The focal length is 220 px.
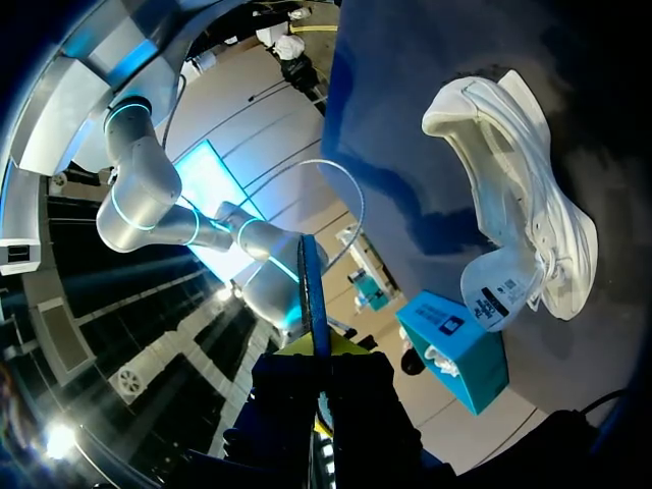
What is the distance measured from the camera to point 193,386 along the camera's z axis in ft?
10.78

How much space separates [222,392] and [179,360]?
1.35 m

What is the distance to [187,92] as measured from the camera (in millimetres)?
1612

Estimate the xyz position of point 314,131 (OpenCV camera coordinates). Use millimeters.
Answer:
(-103, -1229, 2017)

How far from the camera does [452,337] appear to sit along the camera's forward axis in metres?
0.41

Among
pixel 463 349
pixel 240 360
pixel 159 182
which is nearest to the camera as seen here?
pixel 159 182

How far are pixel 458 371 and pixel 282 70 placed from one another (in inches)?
104.12

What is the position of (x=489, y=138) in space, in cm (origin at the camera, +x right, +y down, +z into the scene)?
(16.7, -11.2, 14.7)

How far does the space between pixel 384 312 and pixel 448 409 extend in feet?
4.94

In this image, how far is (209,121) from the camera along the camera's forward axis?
1.78m

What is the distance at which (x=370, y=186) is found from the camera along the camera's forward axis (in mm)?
607

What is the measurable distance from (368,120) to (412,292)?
2.318 ft

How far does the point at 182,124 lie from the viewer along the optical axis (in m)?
1.71

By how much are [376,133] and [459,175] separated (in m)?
0.21

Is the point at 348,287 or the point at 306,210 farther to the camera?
the point at 348,287

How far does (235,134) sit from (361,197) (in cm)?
187.5

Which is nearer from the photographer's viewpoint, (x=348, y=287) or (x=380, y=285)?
(x=380, y=285)

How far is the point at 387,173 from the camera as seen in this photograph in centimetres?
46.8

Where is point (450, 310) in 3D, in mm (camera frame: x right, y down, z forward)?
(347, 167, 502)

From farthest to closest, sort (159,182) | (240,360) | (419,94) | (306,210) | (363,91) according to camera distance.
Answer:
(240,360), (306,210), (363,91), (159,182), (419,94)

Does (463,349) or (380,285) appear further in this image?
(380,285)

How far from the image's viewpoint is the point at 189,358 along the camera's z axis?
3704 mm

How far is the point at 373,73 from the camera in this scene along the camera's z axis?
262 mm
